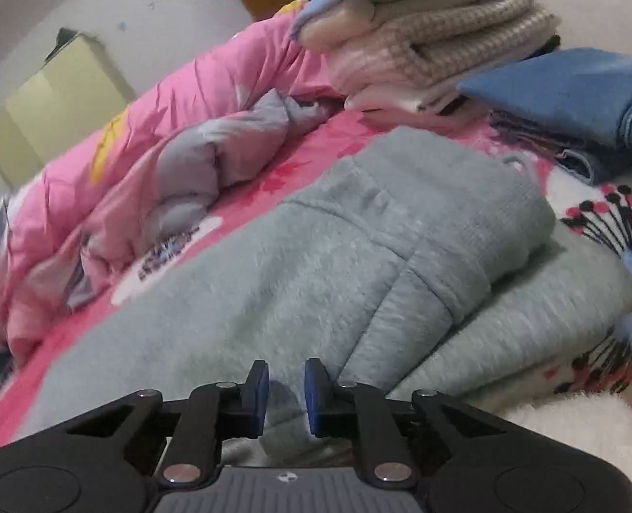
Relative to the camera, point x=506, y=330 sits at a depth of 114 millimetres.
Comparing point x=205, y=239 with point x=151, y=20, the object at greater depth is point x=151, y=20.
The difference in camera distance, point x=75, y=206 minus point x=487, y=138, is 294 millimetres.
